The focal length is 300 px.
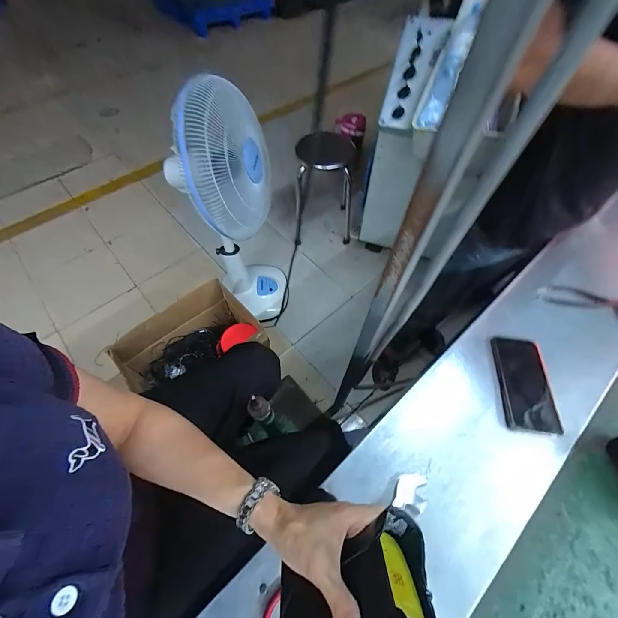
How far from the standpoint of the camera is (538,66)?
0.655 feet

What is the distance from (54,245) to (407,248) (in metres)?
2.006

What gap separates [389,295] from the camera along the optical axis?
17.74 inches

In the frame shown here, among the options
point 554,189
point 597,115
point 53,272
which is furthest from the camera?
point 53,272

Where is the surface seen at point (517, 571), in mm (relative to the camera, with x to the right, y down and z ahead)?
(289, 366, 413)

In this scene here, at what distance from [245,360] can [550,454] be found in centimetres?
54.7

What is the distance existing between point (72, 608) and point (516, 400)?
23.35 inches

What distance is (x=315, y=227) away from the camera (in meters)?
1.718

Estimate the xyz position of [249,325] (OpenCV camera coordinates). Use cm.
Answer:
(-22.8, 6.1, 113.1)

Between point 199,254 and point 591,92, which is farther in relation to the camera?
point 199,254

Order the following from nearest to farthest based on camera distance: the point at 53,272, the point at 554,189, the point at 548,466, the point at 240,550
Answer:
the point at 240,550 < the point at 548,466 < the point at 554,189 < the point at 53,272

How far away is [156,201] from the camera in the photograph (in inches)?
74.97

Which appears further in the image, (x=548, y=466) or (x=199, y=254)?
(x=199, y=254)

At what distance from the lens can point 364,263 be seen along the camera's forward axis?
1.651 metres

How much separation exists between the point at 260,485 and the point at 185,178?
89.9cm

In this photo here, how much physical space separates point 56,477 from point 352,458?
380 mm

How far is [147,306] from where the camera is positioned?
60.67 inches

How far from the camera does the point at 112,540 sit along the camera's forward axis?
0.696 ft

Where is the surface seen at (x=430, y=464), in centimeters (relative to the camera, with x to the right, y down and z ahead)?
(18.9, 24.2, 46.1)

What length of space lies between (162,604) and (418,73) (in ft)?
4.525

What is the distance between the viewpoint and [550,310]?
605 millimetres

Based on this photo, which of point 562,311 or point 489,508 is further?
point 562,311

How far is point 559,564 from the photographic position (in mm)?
423
